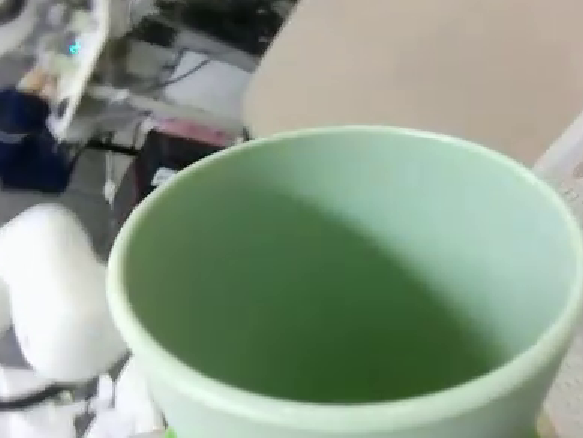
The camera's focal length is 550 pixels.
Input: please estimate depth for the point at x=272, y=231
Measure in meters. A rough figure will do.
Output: 0.13 meters from the camera.
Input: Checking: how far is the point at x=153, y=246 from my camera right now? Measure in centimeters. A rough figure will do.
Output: Estimated at 10 centimeters.
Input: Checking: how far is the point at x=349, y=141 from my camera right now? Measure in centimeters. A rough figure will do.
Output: The point at x=349, y=141 sits about 12 centimeters away.
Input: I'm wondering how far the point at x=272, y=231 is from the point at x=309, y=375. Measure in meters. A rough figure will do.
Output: Around 0.05 meters.
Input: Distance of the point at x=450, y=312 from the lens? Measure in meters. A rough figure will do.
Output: That's 0.13 meters.
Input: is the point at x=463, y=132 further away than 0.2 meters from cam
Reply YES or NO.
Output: YES
